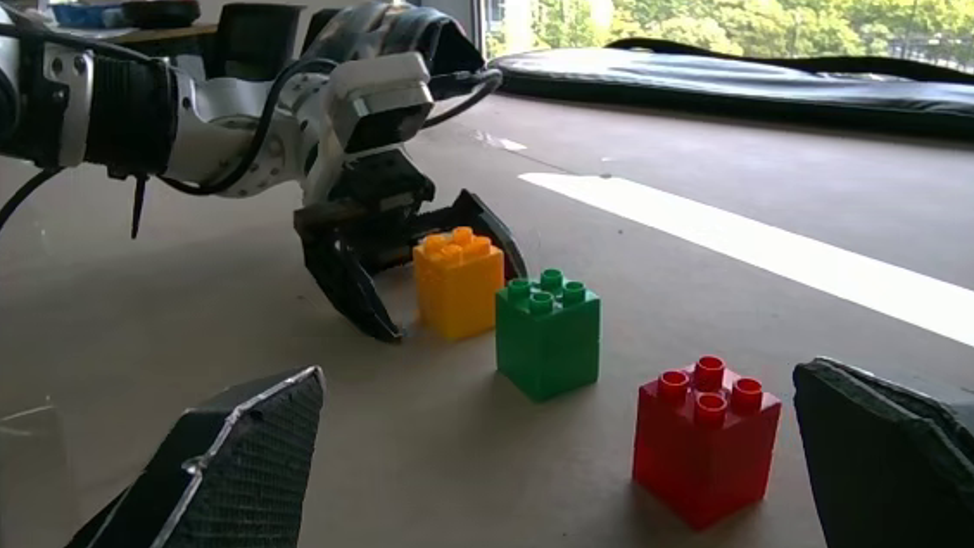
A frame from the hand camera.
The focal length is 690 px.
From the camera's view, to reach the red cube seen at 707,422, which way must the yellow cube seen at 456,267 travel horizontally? right
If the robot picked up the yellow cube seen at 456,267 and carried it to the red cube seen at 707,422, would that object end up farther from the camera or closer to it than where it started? closer
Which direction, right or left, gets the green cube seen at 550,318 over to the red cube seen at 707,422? right
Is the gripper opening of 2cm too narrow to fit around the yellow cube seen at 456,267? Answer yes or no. yes
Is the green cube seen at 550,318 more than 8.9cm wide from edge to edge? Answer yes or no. no
